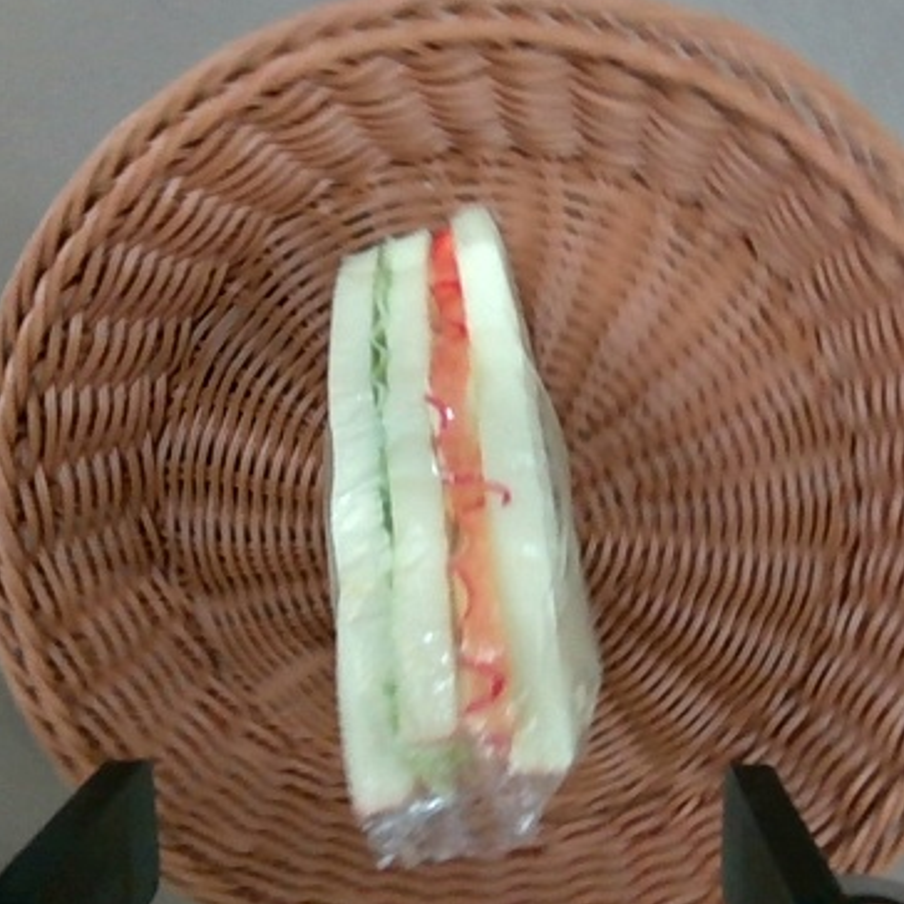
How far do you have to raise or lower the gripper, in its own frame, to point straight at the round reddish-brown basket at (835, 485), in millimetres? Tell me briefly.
Go 25 mm up.
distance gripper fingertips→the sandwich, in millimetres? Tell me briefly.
Around 62 mm to the sandwich.
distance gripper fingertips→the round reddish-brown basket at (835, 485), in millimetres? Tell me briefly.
Around 177 mm to the round reddish-brown basket.
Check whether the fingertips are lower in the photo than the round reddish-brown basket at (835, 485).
Yes.
